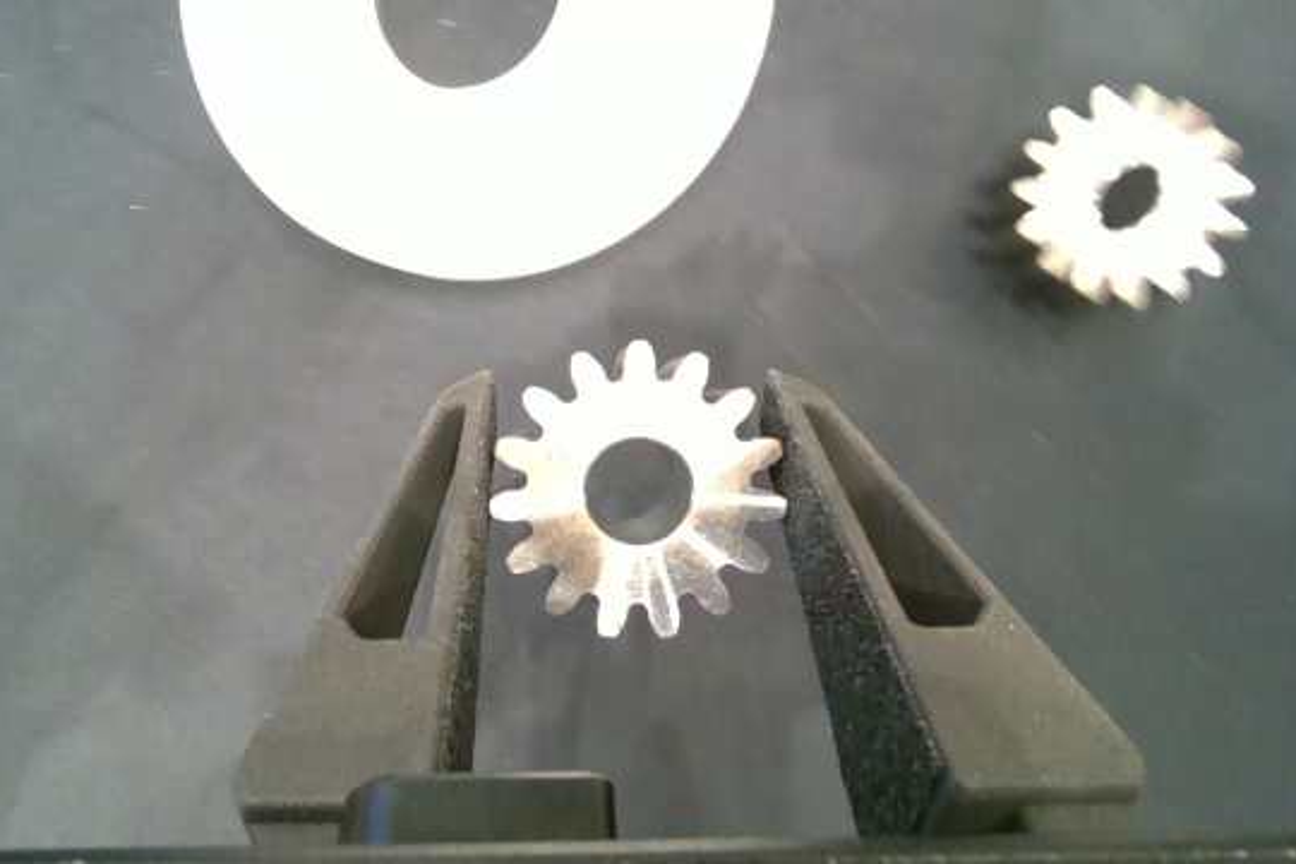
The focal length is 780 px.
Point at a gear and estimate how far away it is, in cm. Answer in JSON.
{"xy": [1153, 133], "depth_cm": 15.4}
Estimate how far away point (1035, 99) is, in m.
0.18
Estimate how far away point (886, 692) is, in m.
0.07
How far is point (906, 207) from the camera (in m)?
0.18
